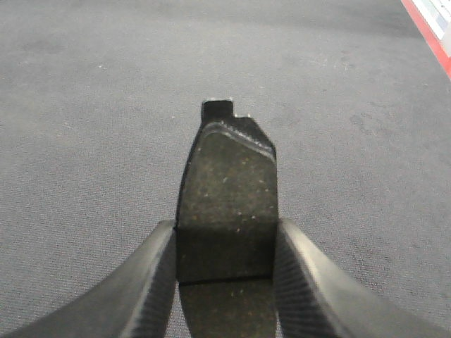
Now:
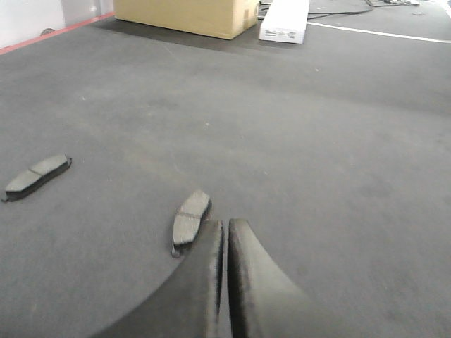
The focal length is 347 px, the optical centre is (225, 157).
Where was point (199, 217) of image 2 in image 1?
[102, 180]
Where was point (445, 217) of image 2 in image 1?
[352, 137]
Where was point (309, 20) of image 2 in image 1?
out of view
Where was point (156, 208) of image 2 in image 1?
[47, 177]
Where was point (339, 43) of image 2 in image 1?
out of view
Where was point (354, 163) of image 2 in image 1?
[265, 93]
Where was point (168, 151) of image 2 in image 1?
[55, 106]
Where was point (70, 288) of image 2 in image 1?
out of view
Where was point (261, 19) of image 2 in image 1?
out of view
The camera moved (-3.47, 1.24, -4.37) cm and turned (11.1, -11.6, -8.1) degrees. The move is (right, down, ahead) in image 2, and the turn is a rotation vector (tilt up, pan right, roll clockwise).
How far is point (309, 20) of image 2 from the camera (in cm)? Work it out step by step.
Match in image 1: out of view, so can't triangulate
Depth by eye ≈ 138.0 cm
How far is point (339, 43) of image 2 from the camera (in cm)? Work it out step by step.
Match in image 1: out of view, so can't triangulate
Depth by eye ≈ 113.8 cm
